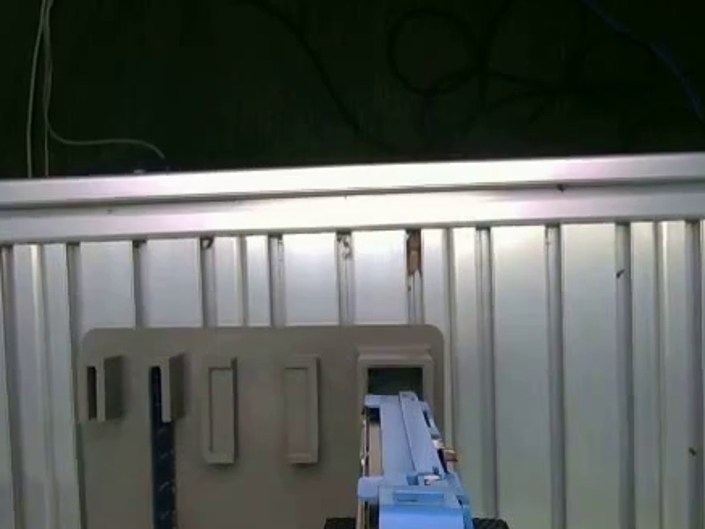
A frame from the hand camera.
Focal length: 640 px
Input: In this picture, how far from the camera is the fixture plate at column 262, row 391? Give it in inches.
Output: 14.2 inches
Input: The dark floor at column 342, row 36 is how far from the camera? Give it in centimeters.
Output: 121.2 centimeters
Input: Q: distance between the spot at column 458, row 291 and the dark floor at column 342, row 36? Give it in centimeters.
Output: 95.6 centimeters
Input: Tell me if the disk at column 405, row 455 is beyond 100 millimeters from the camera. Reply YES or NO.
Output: YES
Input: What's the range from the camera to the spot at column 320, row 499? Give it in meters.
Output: 0.356 meters
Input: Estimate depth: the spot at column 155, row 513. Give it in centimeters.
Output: 33.9 centimeters
